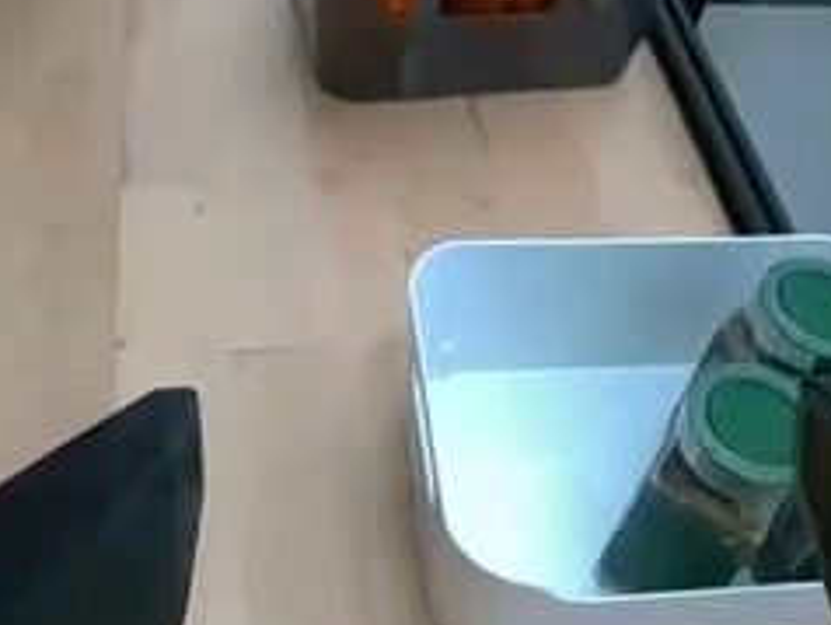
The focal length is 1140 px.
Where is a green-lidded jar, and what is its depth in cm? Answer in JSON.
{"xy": [721, 476], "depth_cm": 35.1}
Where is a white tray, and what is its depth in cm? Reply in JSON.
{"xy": [560, 326], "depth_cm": 47.2}
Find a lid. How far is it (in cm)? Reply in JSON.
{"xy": [815, 302], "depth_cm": 39.5}
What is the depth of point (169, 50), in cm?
61.4
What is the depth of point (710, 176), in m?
0.59
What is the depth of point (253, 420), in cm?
46.7
